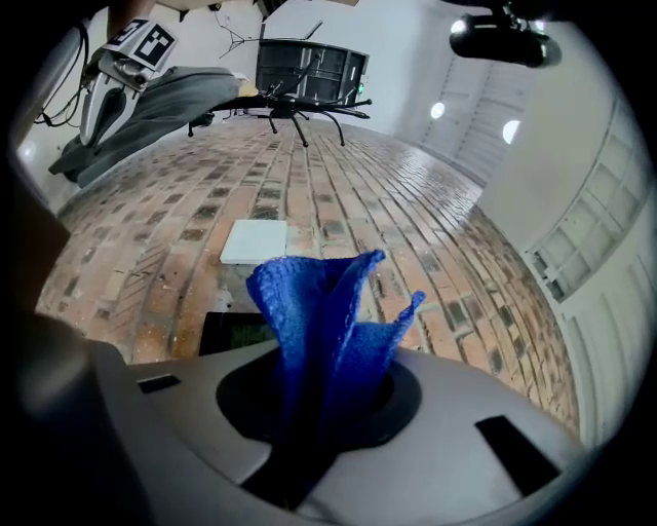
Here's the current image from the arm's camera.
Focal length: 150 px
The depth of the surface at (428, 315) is 19 cm.
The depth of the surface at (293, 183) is 37 cm.
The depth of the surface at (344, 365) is 7 cm.
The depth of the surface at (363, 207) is 35 cm.
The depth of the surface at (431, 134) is 316 cm.
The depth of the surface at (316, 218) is 29 cm.
